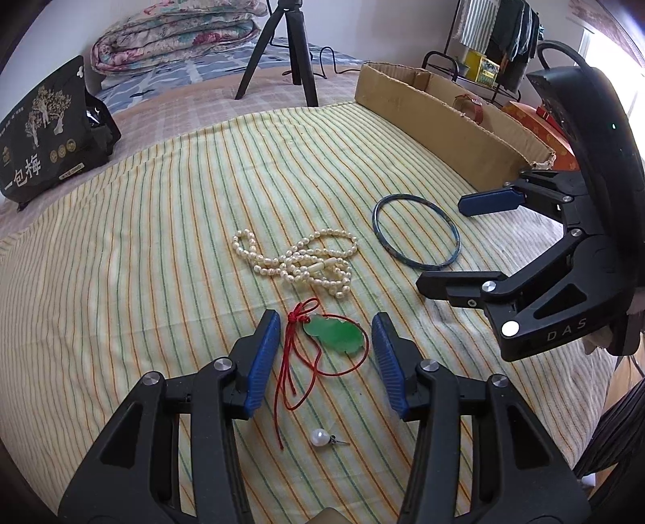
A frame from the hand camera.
**Question:** Is the black tripod at column 303, row 54 located more distant from the camera compared to the green pendant at column 332, row 331?
**Answer:** Yes.

**Question:** How far away does pixel column 464, row 89 sit from the point where this was shot (mm)?
**Answer:** Around 289 millimetres.

**Question:** Between pixel column 284, row 192 and the black tripod at column 303, row 54, how far is it (mm)?
**Answer:** Around 222 millimetres.

**Question:** From where the camera sits, does the loose pearl earring at column 320, row 437 lie nearer than pixel column 208, row 77?
**Answer:** Yes.

**Question:** Is the separation between pixel column 284, row 192 and the camera under 400 millimetres?
**Answer:** Yes.

